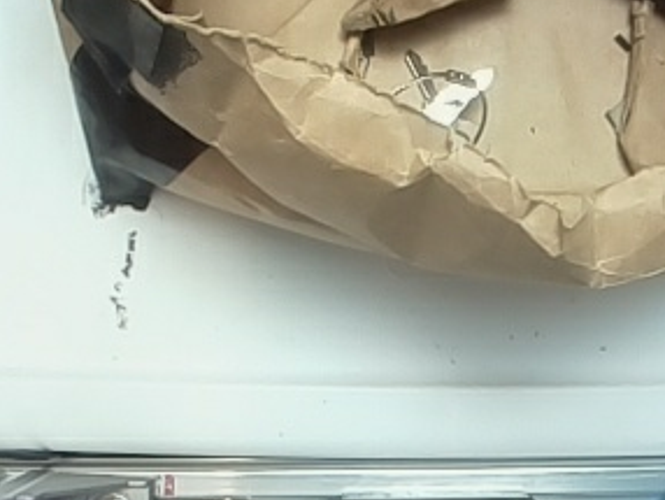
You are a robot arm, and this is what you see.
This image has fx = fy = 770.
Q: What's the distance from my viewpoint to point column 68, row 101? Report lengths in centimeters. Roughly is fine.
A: About 29 centimeters.
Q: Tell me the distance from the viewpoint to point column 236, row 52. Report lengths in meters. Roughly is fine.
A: About 0.18 meters.
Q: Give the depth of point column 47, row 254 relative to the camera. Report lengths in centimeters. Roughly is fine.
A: About 29 centimeters.
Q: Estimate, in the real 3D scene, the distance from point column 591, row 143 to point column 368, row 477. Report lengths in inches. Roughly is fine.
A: About 6 inches.
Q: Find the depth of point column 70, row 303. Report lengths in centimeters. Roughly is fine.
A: About 29 centimeters.
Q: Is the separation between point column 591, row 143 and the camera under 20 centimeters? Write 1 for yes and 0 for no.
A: 0
